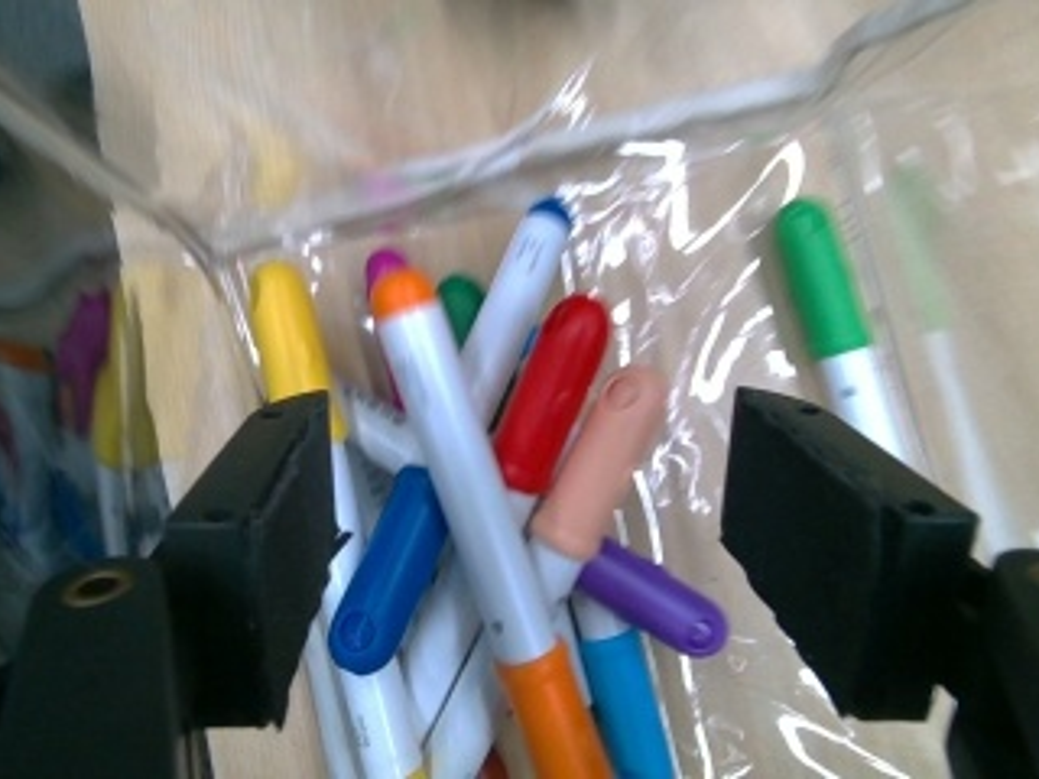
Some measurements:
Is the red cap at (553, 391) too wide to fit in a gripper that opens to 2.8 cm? no
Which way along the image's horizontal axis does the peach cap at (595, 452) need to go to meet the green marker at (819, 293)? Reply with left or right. right
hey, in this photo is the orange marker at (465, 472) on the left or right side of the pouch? left
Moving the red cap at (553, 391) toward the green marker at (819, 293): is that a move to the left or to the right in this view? right
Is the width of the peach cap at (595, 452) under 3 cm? yes
